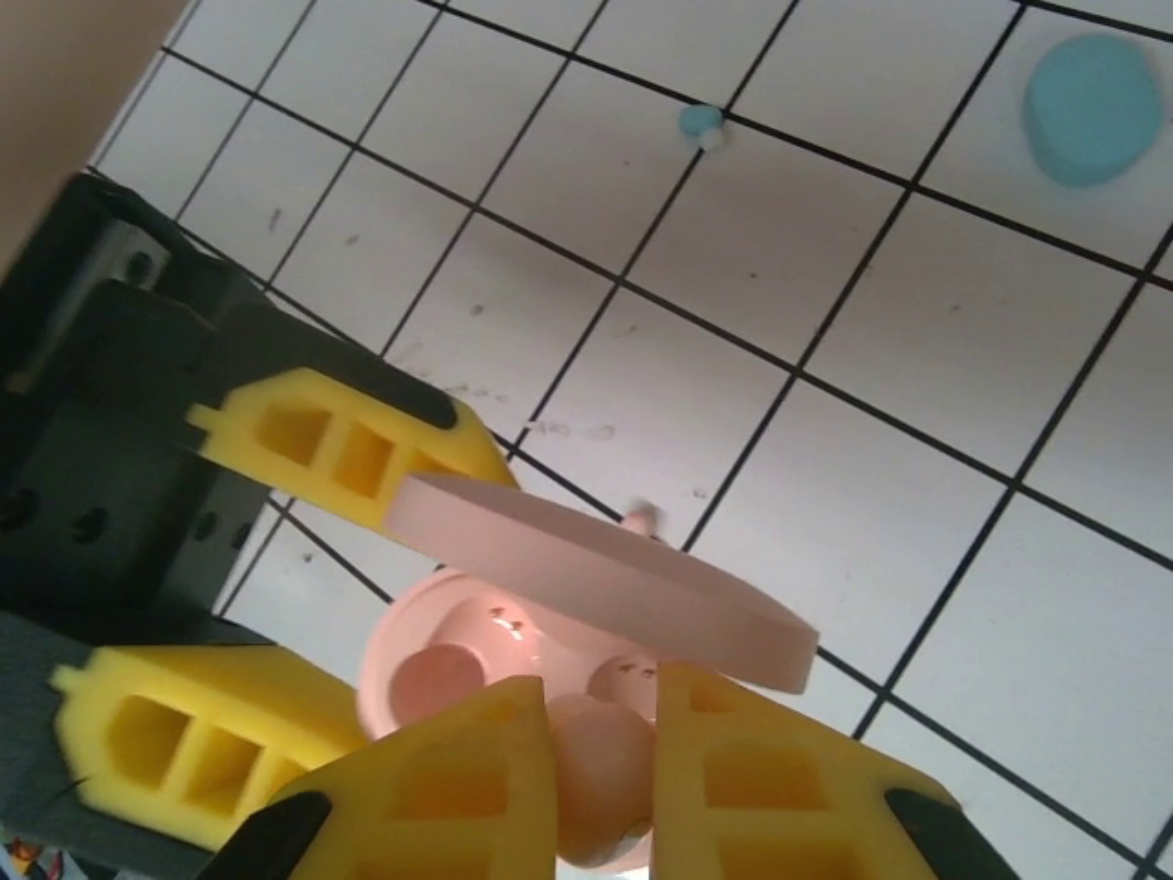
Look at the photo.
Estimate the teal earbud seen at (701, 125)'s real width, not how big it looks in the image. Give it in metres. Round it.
Approx. 0.02m.

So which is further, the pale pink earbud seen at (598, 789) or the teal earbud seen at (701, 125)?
The teal earbud.

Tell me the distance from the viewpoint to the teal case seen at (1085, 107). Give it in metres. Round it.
Approx. 0.29m.

